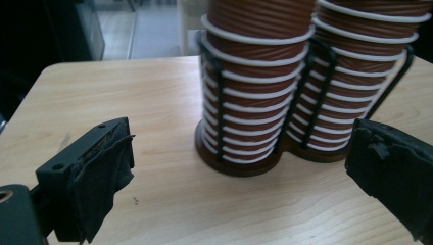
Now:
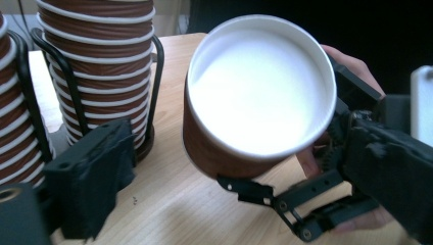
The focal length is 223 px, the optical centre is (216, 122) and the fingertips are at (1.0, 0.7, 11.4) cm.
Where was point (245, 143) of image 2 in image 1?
out of view
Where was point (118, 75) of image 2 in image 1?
[371, 72]
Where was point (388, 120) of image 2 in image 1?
out of view
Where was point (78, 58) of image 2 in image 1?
[346, 54]
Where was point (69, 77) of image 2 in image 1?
[330, 71]
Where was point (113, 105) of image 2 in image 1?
[350, 101]
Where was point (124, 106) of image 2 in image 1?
[357, 103]
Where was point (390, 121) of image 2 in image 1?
out of view
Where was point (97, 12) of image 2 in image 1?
[386, 12]
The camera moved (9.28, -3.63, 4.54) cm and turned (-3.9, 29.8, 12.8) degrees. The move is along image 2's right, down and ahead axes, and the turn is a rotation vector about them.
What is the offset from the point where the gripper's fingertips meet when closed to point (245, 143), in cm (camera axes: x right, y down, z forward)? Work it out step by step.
In image 1: out of view, so can't triangulate
Estimated depth ≈ 9.7 cm
Right of the camera = (x − centre x) × depth / focal length = (245 − 216) × 9.7 / 223 = 1.3 cm
Down from the camera = (y − centre y) × depth / focal length = (143 − 122) × 9.7 / 223 = 0.9 cm
From the fingertips = (right, down, depth) − fingertips = (1.3, 0.9, 9.7) − (1.0, 0.7, 11.4) = (0.3, 0.2, -1.7) cm
Between the fingers? yes
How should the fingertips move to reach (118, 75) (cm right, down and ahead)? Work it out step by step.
In image 1: (371, 72)
Lens distortion: small
With the camera's turn undone = (371, 72) rotated by (3.9, -29.8, -12.8) degrees = (224, 49)
Parallax in x = 224 − 118 = 106 px
Pixels from centre = 224 − 216 = 8 px
Depth = (focal length × move right − pixels from centre × move ahead) / parallax = (223 × 9.28 − 8 × 4.54) / 106 = (2069.44 − 36.32) / 106 = 2033.12 / 106 = 19.2 cm
Right of the camera = (x − centre x) × depth / focal length = (118 − 216) × 19.2 / 223 = -8.4 cm
Down from the camera = (y − centre y) × depth / focal length = (75 − 122) × 19.2 / 223 = -4.0 cm
From the fingertips = (right, down, depth) − fingertips = (-8.4, -4.0, 19.2) − (1.0, 0.7, 11.4) = (-9.4, -4.7, 7.8) cm
Between the fingers? no
